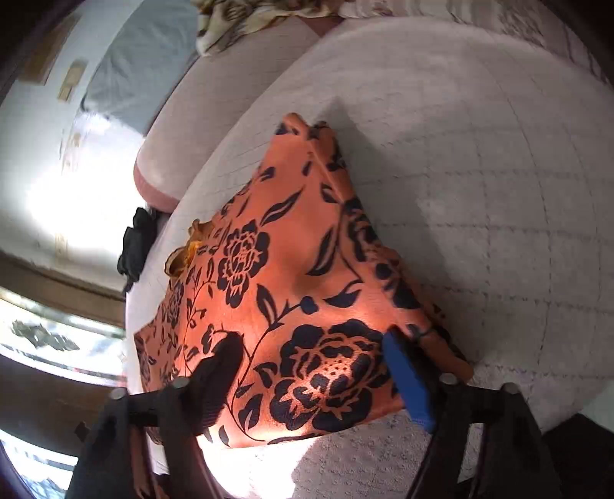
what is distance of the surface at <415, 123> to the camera Around 13.9 cm.
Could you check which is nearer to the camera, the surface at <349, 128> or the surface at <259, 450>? The surface at <259, 450>.
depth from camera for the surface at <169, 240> Around 51.2 cm.
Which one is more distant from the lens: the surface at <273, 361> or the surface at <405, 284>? The surface at <273, 361>.
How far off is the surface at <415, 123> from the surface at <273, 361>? Around 19.4 cm.
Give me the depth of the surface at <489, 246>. Around 9.2 cm.
